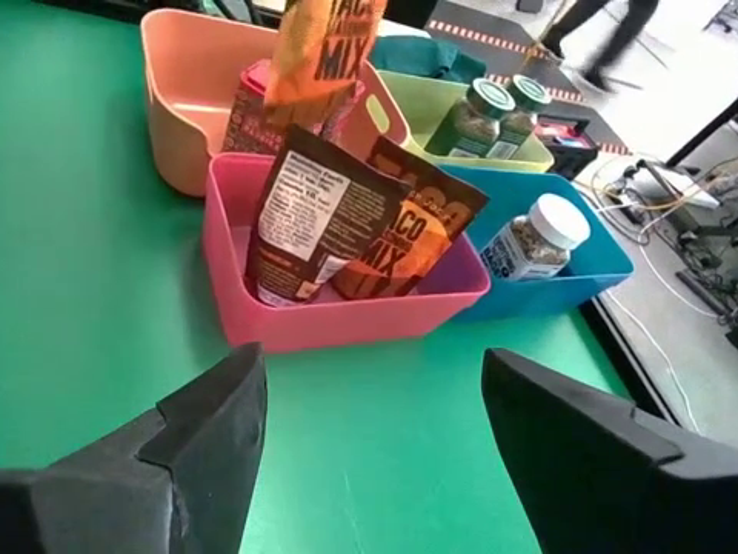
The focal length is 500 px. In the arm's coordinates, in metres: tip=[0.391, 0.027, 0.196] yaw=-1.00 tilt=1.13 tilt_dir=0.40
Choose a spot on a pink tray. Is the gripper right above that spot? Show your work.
Pink tray: at (342, 314)
Going straight down, the gripper lands: below the picture
Error right in the picture ~ 0.044 m
Error up in the picture ~ 0.131 m
Picture right, in the arm's axes = (cos(yaw), sin(yaw)) = (cos(-1.00), sin(-1.00)) = (0.540, -0.841)
Picture up, in the arm's axes = (-sin(yaw), cos(yaw)) = (0.841, 0.540)
Move = error right * picture right + error up * picture up = 0.044 * (0.540, -0.841) + 0.131 * (0.841, 0.540) = (0.134, 0.034) m
New position = tip + move = (0.391, 0.027) + (0.134, 0.034) = (0.525, 0.061) m
Distance to move = sqrt(0.134**2 + 0.034**2) = 0.138 m
Lined up (within 0.02 m)? 0.138 >= 0.02, so no
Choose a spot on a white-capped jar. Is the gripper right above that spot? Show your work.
White-capped jar: at (534, 236)
Going straight down, the gripper lands: below the picture
Error right in the picture ~ 0.182 m
Error up in the picture ~ 0.216 m
Picture right, in the arm's axes = (cos(yaw), sin(yaw)) = (cos(-1.00), sin(-1.00)) = (0.540, -0.841)
Picture up, in the arm's axes = (-sin(yaw), cos(yaw)) = (0.841, 0.540)
Move = error right * picture right + error up * picture up = 0.182 * (0.540, -0.841) + 0.216 * (0.841, 0.540) = (0.280, -0.036) m
New position = tip + move = (0.391, 0.027) + (0.280, -0.036) = (0.671, -0.009) m
Distance to move = sqrt(0.280**2 + (-0.036)**2) = 0.282 m
Lined up (within 0.02 m)? 0.282 >= 0.02, so no
